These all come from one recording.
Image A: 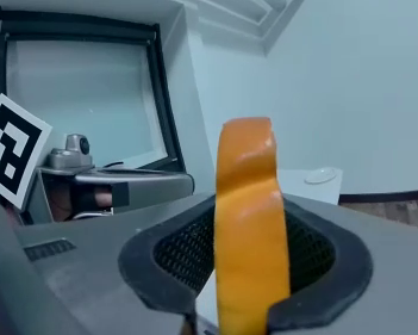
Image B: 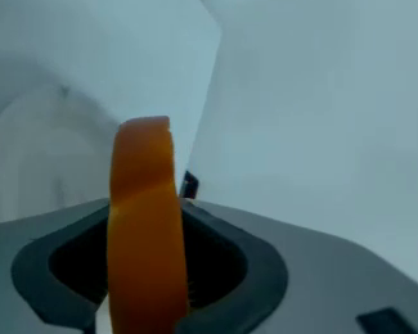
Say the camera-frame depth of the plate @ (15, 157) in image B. The plate @ (15, 157) in image B sits 9 cm from the camera.
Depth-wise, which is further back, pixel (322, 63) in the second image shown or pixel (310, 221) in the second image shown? Of pixel (322, 63) in the second image shown and pixel (310, 221) in the second image shown, the one farther from the camera is pixel (310, 221) in the second image shown.
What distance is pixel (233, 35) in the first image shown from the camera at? The image puts pixel (233, 35) in the first image shown at a depth of 113 cm.
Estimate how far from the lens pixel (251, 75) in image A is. From the lens, pixel (251, 75) in image A is about 131 cm away.
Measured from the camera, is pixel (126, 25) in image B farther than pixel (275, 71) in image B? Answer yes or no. no
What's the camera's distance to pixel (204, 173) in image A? The distance from the camera to pixel (204, 173) in image A is 107 cm.
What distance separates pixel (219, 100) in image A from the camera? Pixel (219, 100) in image A sits 108 cm from the camera.
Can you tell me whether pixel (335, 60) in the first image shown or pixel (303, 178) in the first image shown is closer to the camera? Between pixel (303, 178) in the first image shown and pixel (335, 60) in the first image shown, the nearer to the camera turns out to be pixel (303, 178) in the first image shown.
